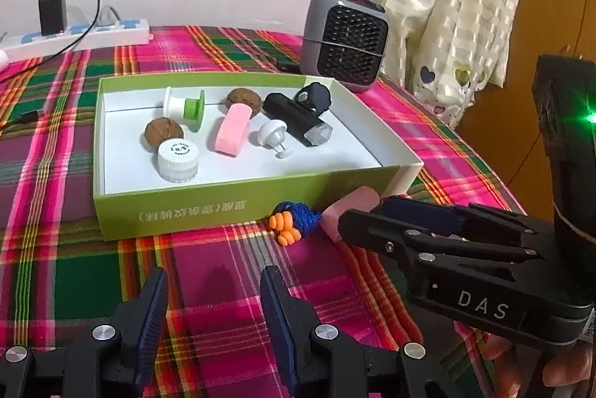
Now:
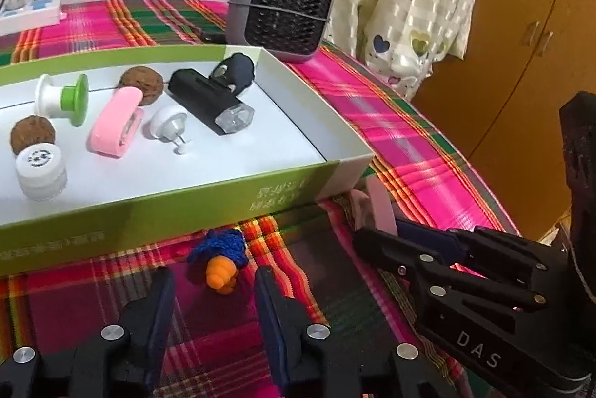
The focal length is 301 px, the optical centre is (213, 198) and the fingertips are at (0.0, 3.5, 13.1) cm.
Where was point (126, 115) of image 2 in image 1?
[243, 125]
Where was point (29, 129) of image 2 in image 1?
[167, 127]
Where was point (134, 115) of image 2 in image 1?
[247, 125]
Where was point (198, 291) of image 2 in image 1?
[306, 250]
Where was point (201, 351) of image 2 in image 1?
[307, 293]
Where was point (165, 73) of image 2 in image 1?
[262, 95]
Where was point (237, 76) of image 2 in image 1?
[316, 101]
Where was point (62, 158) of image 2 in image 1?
[198, 151]
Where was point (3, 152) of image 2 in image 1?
[131, 144]
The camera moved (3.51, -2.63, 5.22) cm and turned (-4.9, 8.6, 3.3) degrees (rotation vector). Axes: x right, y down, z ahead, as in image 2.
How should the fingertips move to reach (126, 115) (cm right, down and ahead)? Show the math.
In image 1: (243, 125)
Lens distortion: too large to triangulate
Depth by eye ≈ 16.2 cm
Right of the camera ≈ -5.0 cm
Down from the camera ≈ -4.7 cm
Offset = (right, down, depth) - fingertips = (-5.0, -4.7, 16.2) - (0.0, 3.5, 13.1) = (-5.0, -8.2, 3.1) cm
Would closing now pinch that exact spot? no
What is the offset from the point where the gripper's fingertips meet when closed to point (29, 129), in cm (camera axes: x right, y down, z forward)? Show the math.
In image 1: (167, 127)
Lens distortion: too large to triangulate
Depth by eye ≈ 14.0 cm
Right of the camera ≈ -10.1 cm
Down from the camera ≈ -3.8 cm
Offset = (right, down, depth) - fingertips = (-10.1, -3.8, 14.0) - (0.0, 3.5, 13.1) = (-10.1, -7.3, 0.9) cm
Would closing now pinch that exact spot? no
